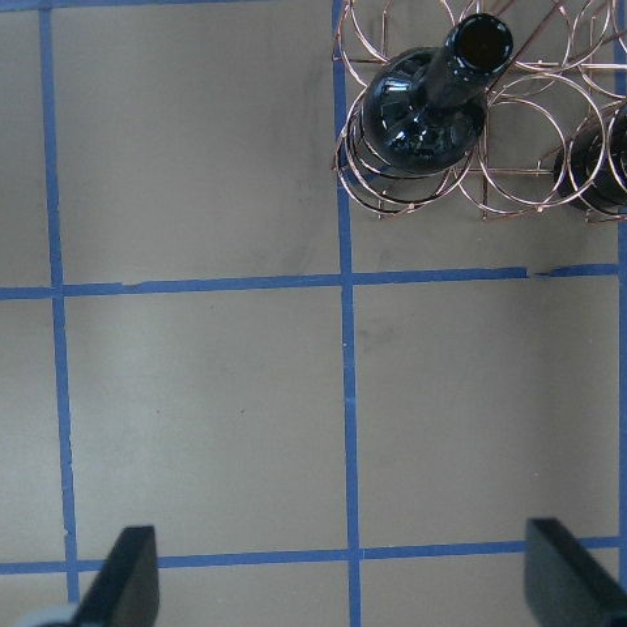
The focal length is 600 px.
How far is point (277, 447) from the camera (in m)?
0.519
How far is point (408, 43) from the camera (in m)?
0.502
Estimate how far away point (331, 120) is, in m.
0.504
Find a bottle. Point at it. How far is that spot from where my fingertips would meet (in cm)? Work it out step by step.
Where the fingertips would meet: at (337, 536), depth: about 16.0 cm
Bottle: at (423, 107), depth: about 31.8 cm
Ahead = object depth - fingertip depth = 31.8 - 16.0 = 15.8 cm
Right of the fingertips: about 5.6 cm
Down from the fingertips: about -16.6 cm
Total distance = sqrt(ahead^2 + right^2 + down^2) = sqrt(15.8^2 + 5.6^2 + (-16.6)^2) = 23.6 cm
